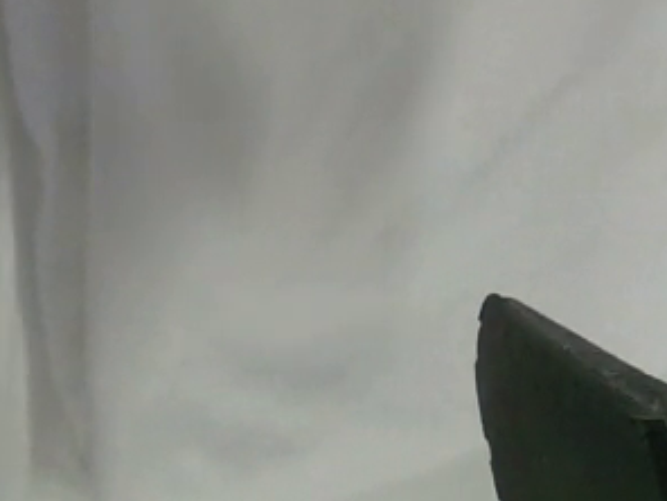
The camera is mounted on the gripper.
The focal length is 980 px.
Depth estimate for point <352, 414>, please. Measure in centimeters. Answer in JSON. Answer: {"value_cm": 25.5}
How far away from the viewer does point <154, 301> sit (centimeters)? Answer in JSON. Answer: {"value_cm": 21.2}
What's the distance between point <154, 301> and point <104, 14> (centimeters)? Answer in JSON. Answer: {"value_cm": 6.4}
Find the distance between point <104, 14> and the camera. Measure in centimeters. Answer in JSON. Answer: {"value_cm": 18.4}
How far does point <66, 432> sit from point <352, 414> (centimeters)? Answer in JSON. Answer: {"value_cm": 7.6}
